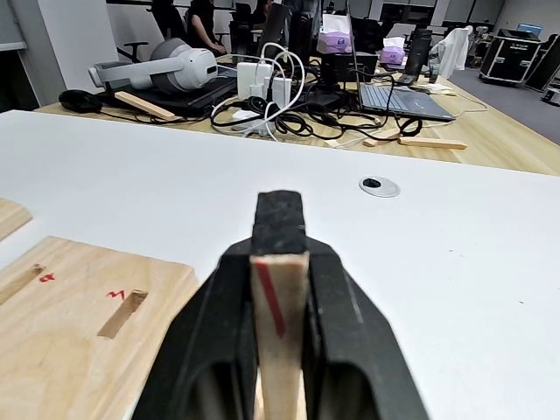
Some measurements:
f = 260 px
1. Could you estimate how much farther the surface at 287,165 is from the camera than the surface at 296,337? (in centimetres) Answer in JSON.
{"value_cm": 33.3}
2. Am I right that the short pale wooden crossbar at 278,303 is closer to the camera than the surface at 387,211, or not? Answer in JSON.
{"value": true}
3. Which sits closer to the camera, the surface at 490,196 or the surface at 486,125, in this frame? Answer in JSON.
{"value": "surface at 490,196"}
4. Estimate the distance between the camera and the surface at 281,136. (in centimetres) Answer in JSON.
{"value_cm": 52.9}
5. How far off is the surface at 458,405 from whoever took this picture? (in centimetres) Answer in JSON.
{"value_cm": 16.5}
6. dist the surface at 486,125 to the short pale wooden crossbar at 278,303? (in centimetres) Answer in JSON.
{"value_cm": 82.0}
